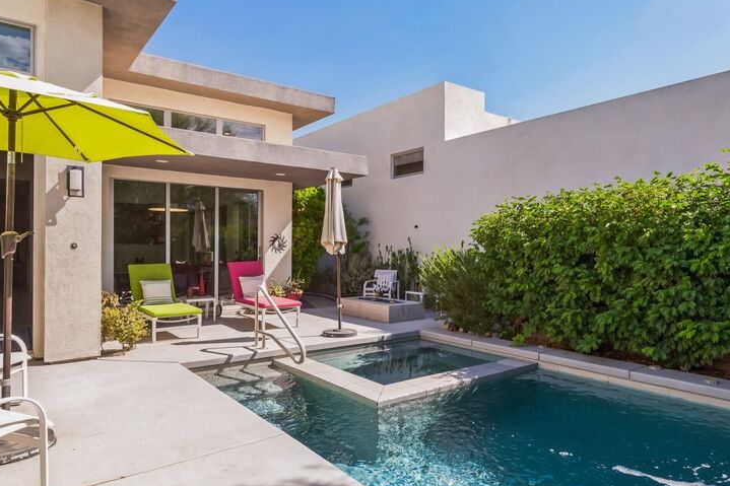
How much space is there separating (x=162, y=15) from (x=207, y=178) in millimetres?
4962

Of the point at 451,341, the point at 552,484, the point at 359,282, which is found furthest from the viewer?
the point at 359,282

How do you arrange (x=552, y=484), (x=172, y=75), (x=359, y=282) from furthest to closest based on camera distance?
(x=359, y=282)
(x=172, y=75)
(x=552, y=484)

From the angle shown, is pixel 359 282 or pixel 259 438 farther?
pixel 359 282

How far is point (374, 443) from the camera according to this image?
4501 millimetres

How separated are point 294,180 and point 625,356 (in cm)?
878

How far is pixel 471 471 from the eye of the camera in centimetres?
395

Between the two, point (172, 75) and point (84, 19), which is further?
point (172, 75)

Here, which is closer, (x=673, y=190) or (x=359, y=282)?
(x=673, y=190)

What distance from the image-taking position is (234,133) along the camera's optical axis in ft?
41.4

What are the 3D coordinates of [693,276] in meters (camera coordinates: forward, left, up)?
(6.14, -4.48, -0.46)

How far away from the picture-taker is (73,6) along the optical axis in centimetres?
660

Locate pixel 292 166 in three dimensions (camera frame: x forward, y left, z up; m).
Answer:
(10.57, 1.59, 1.70)

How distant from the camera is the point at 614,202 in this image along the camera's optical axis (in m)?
6.98

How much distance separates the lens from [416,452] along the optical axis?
4326mm

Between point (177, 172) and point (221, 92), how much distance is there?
2374 millimetres

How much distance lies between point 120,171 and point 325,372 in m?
7.13

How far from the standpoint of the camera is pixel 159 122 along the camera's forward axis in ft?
38.2

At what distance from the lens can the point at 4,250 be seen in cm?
388

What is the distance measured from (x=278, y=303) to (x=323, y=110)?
253 inches

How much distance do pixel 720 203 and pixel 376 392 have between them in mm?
5192

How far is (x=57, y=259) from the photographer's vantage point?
651cm

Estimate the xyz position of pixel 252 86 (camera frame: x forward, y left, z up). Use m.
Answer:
(12.07, 2.85, 3.99)
